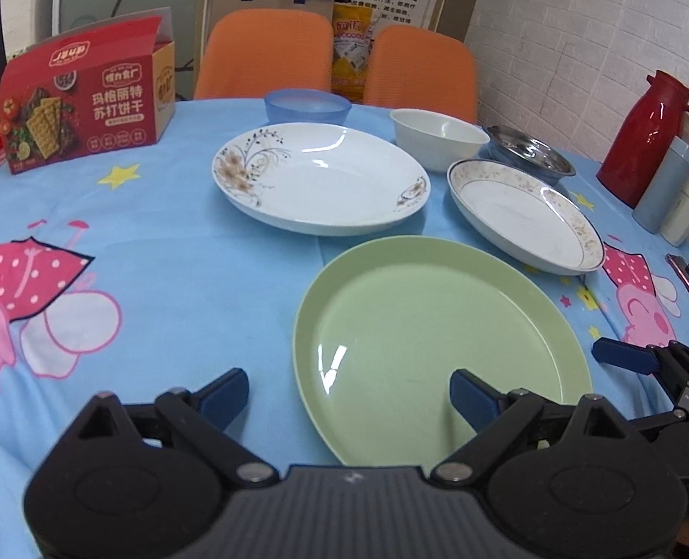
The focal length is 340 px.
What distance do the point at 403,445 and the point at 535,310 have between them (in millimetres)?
137

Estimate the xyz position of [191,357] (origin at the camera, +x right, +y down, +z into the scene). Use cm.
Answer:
(-8.0, 4.0, 16.1)

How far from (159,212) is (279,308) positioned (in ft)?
0.453

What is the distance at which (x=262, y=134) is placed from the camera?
0.994 feet

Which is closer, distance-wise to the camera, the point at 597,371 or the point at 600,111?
the point at 597,371

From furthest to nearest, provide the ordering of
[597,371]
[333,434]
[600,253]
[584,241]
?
[584,241] → [600,253] → [597,371] → [333,434]

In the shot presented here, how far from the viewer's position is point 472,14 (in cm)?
103.5

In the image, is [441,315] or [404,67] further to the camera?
[404,67]

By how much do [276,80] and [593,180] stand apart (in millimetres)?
785

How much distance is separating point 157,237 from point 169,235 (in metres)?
0.010

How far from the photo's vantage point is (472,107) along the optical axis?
0.919 m

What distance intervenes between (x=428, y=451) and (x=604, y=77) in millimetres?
945

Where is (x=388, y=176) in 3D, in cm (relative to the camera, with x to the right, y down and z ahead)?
(4.1, -9.7, 30.5)

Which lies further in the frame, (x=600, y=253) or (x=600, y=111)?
(x=600, y=111)

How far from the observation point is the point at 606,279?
279mm

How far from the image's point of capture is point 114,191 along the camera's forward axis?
25.3 cm

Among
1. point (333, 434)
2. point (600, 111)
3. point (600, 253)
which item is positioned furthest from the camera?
point (600, 111)

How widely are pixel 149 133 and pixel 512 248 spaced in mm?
384

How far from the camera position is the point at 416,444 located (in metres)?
0.147

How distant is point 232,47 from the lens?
71.1cm

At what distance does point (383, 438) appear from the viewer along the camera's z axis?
0.148 metres

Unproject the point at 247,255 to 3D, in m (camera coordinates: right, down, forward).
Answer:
(-0.064, -0.016, 0.220)

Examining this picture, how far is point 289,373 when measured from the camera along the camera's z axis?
0.543 feet
